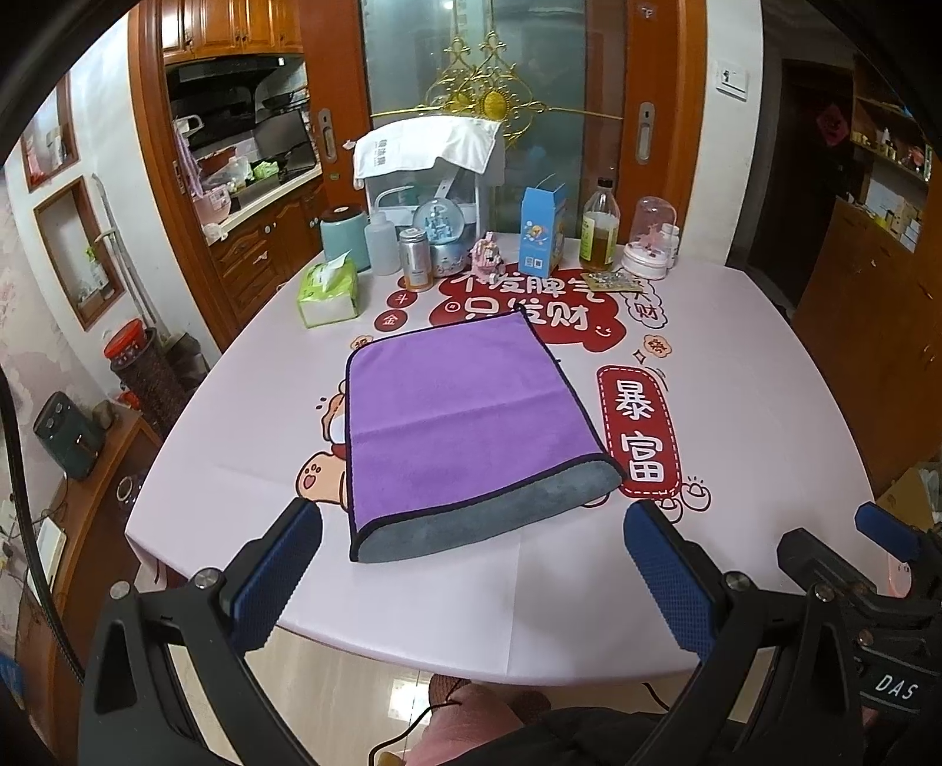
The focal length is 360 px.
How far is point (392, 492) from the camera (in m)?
0.371
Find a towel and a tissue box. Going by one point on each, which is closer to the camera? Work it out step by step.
Towel: at (464, 425), depth ≈ 42.9 cm
Tissue box: at (327, 292), depth ≈ 56.1 cm
Compare the depths: 42.9 < 56.1
Closer: towel
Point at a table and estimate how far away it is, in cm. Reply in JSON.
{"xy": [735, 366], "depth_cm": 49.2}
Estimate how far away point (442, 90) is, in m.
0.626
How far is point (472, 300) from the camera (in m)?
0.620
